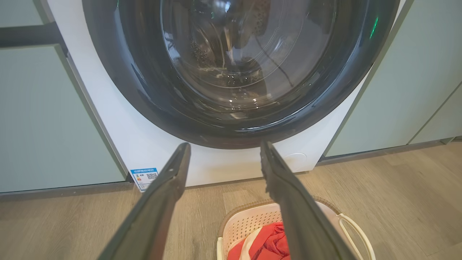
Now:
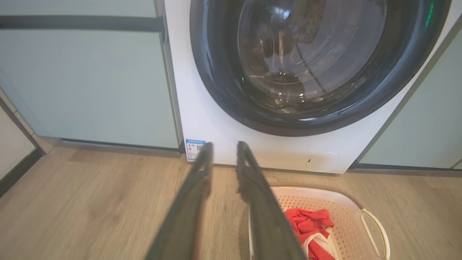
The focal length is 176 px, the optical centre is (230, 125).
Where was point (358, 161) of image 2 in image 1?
[324, 155]
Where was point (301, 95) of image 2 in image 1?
[255, 100]
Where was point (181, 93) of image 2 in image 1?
[108, 118]
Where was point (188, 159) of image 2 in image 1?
[141, 190]
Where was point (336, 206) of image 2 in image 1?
hidden
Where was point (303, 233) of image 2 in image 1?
[283, 253]
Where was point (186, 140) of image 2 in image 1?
[131, 171]
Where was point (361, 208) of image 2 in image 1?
[338, 213]
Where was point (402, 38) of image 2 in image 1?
[356, 24]
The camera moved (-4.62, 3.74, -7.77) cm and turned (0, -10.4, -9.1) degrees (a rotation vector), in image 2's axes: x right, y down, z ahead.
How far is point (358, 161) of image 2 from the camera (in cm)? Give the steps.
Match in image 1: (324, 155)
Lens distortion: small
Without the rotation = (324, 155) rotated by (0, 10.4, 9.1) degrees = (363, 178)
Disparity in y = 178 - 161 = 17 px
Pixels from centre = 178 - 125 = 53 px
Depth = (focal length * move down - pixels from centre * move ahead) / disparity = (176 * 3.74 - 53 * (-7.77)) / 17 = (658.24 - (-411.81)) / 17 = 1070.05 / 17 = 62.9 cm
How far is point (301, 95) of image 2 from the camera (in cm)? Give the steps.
Match in image 1: (255, 100)
Lens distortion: small
Without the rotation = (255, 100) rotated by (0, 10.4, 9.1) degrees = (293, 106)
Disparity in y = 106 - 95 = 11 px
Pixels from centre = 106 - 125 = -19 px
Depth = (focal length * move down - pixels from centre * move ahead) / disparity = (176 * 3.74 - (-19) * (-7.77)) / 11 = (658.24 - 147.63) / 11 = 510.61 / 11 = 46.4 cm
